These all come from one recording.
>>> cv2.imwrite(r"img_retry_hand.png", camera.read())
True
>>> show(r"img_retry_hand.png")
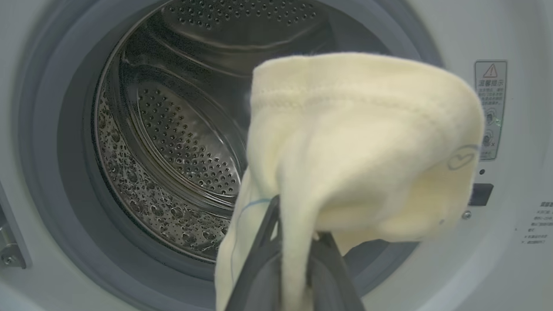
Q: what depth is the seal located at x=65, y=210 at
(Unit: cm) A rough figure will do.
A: Depth: 24 centimetres.
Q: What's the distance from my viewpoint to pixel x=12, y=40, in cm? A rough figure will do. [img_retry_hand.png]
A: 18 centimetres or so.
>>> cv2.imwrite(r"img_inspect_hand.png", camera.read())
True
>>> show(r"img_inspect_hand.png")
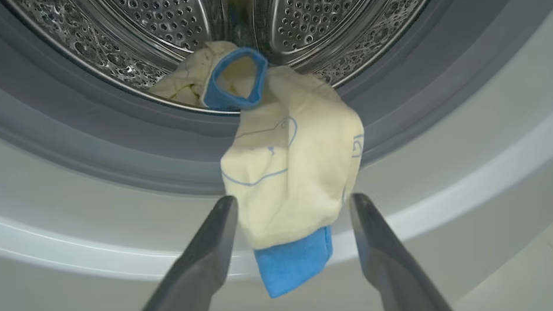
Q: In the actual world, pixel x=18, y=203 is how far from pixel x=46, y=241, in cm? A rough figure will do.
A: I get 3 centimetres.
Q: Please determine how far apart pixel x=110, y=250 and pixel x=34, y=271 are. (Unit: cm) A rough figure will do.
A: I'd say 4 centimetres.
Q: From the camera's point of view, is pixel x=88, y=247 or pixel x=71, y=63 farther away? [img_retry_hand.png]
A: It would be pixel x=88, y=247.
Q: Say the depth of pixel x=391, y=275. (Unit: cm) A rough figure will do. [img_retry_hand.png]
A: Roughly 30 centimetres.
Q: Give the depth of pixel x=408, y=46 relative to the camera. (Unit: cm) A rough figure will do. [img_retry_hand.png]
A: Its depth is about 18 centimetres.
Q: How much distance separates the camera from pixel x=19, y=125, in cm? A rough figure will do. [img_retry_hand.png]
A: Roughly 20 centimetres.
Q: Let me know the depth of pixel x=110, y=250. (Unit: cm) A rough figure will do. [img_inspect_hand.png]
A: About 20 centimetres.
